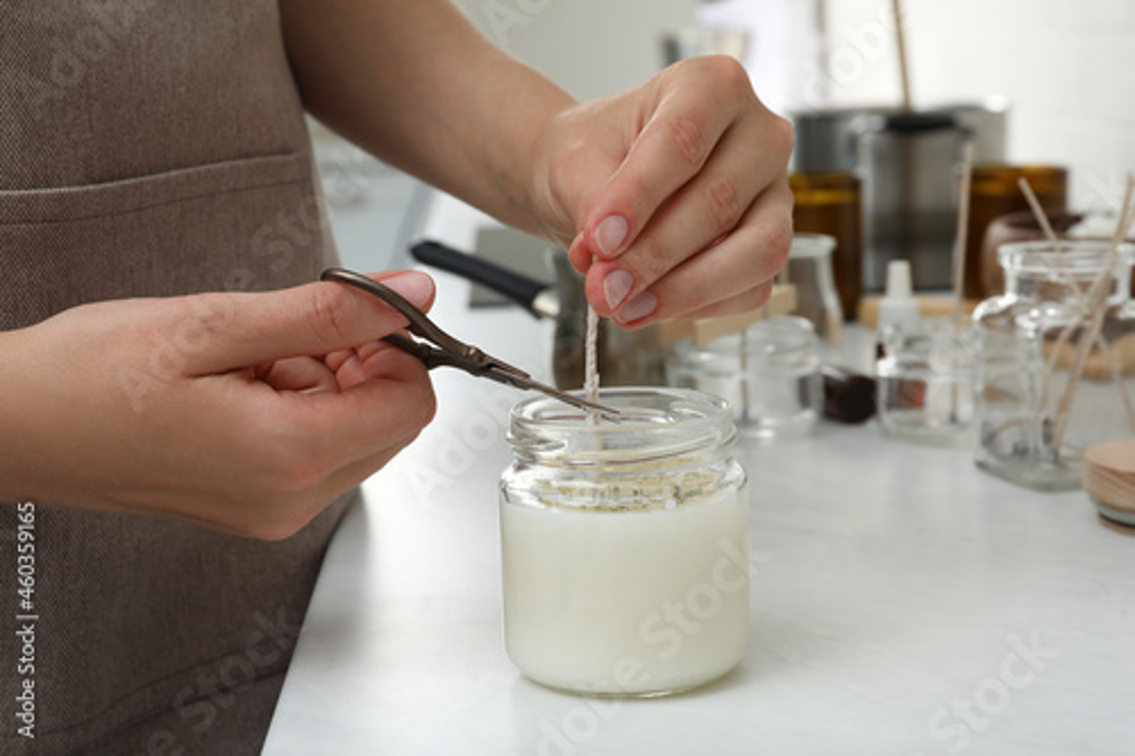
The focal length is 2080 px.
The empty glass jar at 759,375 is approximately 3 in in width.
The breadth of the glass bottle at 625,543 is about 3 in.
